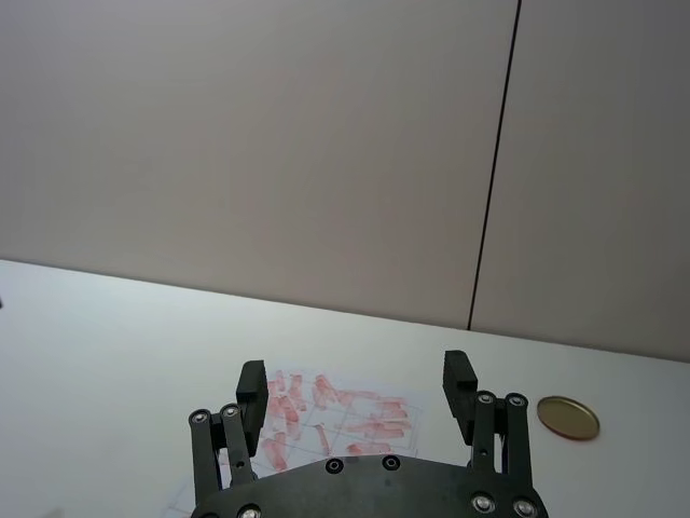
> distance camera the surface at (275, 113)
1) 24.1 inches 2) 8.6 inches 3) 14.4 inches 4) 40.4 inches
1
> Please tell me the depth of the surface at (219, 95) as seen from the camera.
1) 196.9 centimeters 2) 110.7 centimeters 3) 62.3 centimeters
3
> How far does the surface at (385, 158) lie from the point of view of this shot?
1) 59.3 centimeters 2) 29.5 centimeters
1
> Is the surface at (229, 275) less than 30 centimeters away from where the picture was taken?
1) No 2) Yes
1
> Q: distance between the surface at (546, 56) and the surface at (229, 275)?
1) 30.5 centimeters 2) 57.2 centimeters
2
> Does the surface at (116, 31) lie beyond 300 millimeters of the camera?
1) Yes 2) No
1
